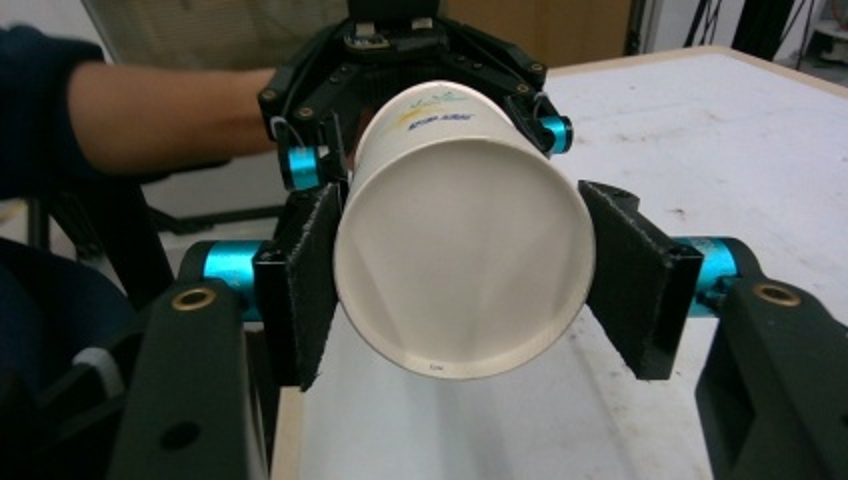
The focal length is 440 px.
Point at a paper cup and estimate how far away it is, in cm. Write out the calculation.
Position in the image: (467, 237)
Edges: (358, 329), (540, 155)
Span in pixels = sqrt((540 - 358)^2 + (329 - 155)^2) = 252 px
Actual span: about 4.9 cm
Depth = focal length * actual span / span in pixels = 440 * 4.9 / 252 = 8.6 cm
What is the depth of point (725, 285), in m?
0.075
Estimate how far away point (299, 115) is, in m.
0.162
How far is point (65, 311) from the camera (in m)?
0.284
